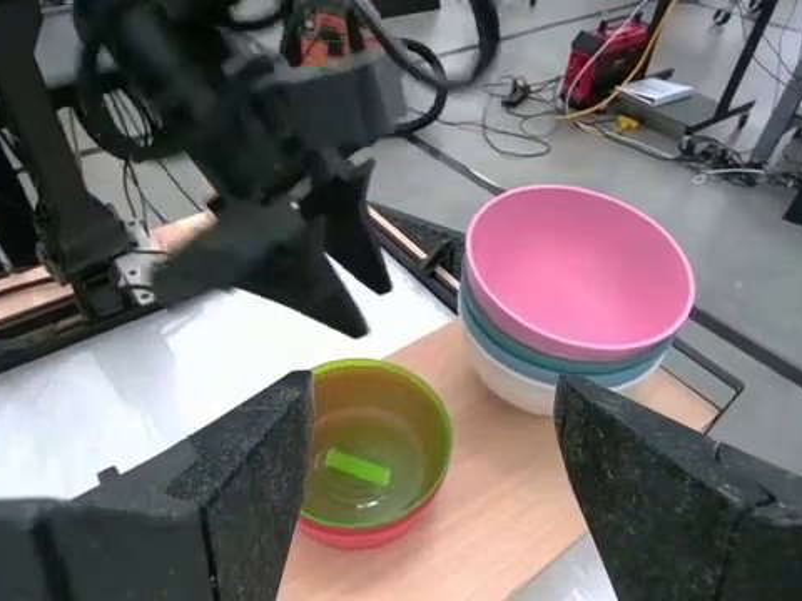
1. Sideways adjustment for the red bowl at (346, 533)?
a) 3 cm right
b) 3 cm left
b)
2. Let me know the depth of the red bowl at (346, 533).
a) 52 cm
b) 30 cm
b)
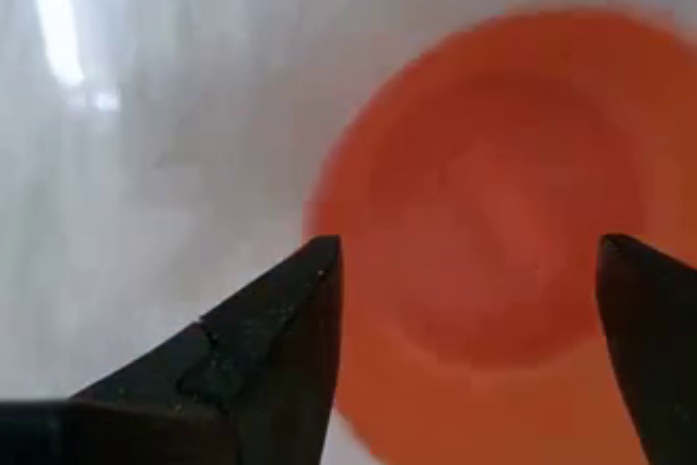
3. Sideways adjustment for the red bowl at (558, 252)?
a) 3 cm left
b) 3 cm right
b)
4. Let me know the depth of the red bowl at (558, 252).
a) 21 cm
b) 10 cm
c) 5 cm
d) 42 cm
a)
